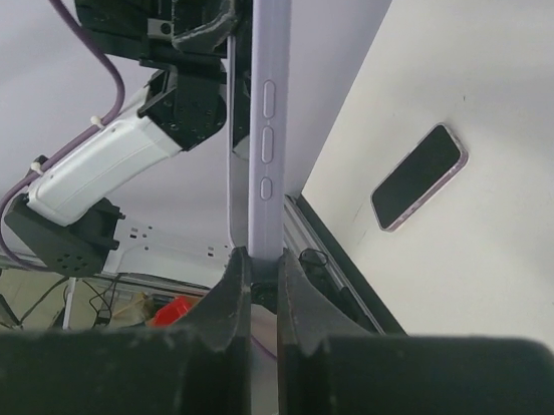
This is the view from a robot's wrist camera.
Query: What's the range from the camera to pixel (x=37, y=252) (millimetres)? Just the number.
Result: 410
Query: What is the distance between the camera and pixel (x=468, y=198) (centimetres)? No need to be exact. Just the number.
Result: 44
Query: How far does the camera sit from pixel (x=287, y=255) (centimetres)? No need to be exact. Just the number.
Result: 13
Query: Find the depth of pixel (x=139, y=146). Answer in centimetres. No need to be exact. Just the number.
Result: 35
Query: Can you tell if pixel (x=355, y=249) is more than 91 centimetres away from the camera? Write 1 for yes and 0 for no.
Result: 0
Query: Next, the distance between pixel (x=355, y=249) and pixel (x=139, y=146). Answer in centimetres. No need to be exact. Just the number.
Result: 37
